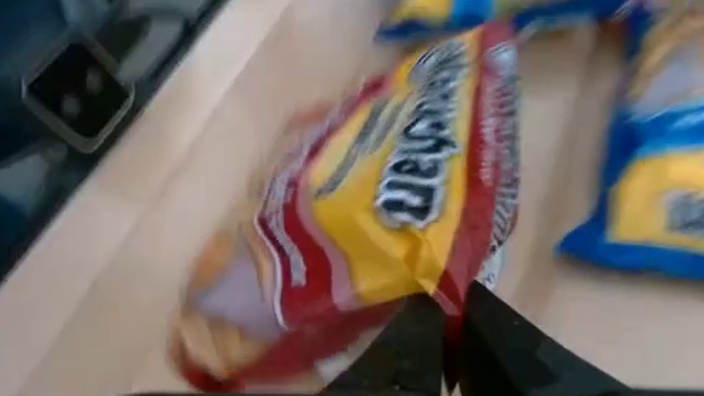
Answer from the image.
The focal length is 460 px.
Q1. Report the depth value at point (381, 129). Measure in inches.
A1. About 5.1 in.

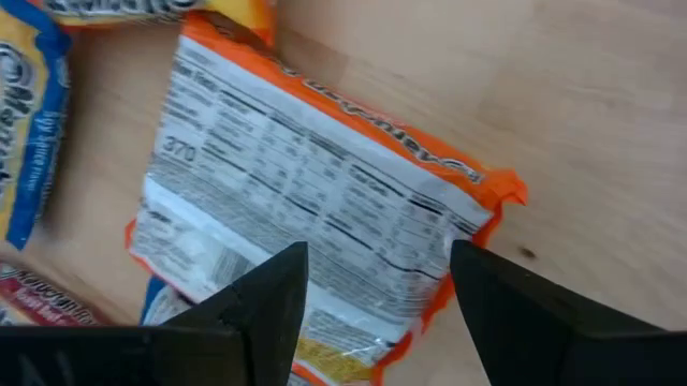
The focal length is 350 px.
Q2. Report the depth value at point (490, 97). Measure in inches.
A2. About 4.6 in.

